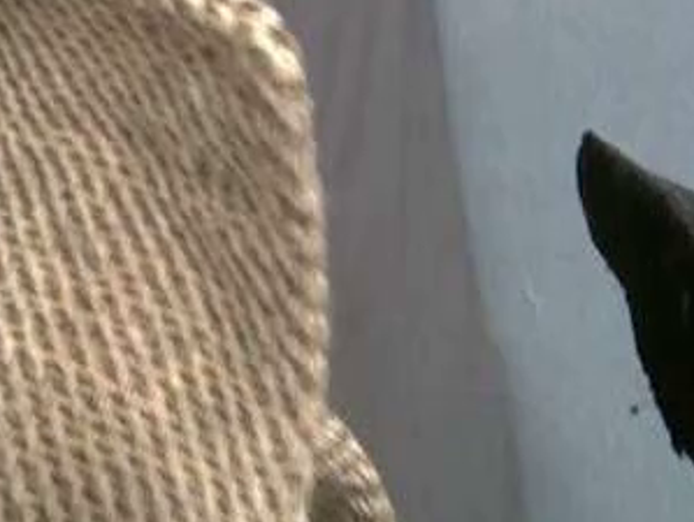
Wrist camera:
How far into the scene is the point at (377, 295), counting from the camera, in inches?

12.6 in

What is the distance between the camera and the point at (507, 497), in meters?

0.365 m

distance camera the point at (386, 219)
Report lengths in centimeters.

33.3 cm

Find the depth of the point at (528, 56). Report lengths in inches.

14.7 in

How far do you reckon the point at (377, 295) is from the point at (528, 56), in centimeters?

12.4 cm

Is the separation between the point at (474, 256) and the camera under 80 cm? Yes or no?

Yes

